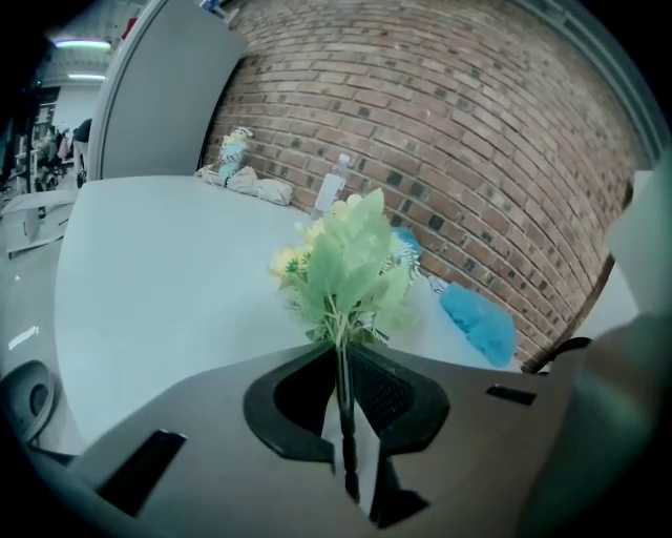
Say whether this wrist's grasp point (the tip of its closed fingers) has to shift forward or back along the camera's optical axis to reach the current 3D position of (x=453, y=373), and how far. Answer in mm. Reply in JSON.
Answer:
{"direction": "back", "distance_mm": 58}

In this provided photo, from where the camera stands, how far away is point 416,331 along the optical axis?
0.662ft

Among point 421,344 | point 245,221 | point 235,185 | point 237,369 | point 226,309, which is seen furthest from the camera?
point 235,185

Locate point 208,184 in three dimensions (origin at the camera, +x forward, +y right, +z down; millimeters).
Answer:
(402, -436, -277)

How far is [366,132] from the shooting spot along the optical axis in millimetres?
403

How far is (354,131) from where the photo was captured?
0.411 metres

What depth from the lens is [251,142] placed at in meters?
0.512

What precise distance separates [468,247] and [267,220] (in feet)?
1.925

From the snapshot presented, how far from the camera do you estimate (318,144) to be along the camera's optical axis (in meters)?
0.454

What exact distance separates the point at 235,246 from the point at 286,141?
0.520 metres

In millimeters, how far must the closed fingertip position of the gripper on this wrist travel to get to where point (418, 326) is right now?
158

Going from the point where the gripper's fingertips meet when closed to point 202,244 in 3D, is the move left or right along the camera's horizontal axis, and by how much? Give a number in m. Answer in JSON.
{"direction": "left", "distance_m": 0.191}

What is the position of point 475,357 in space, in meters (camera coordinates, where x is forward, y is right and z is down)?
(0.193, 0.229, 0.153)

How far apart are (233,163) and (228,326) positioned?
571mm

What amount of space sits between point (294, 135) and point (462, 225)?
2.131 feet

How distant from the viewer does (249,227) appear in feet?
0.881

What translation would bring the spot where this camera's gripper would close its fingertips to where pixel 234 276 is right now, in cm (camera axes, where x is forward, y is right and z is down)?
(4.5, -12.3, -4.2)

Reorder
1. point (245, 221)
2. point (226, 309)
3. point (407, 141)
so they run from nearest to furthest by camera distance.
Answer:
point (226, 309), point (245, 221), point (407, 141)

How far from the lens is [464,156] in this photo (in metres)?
0.339

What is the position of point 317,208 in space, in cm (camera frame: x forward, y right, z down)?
(45.6, -6.4, -17.7)

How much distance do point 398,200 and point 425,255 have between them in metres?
0.197

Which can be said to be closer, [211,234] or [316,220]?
[211,234]

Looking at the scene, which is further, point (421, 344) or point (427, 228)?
point (427, 228)

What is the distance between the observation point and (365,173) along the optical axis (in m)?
0.448

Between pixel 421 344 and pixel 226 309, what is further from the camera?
pixel 421 344

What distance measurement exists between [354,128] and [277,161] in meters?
0.303

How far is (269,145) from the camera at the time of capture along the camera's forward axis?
49.9 centimetres
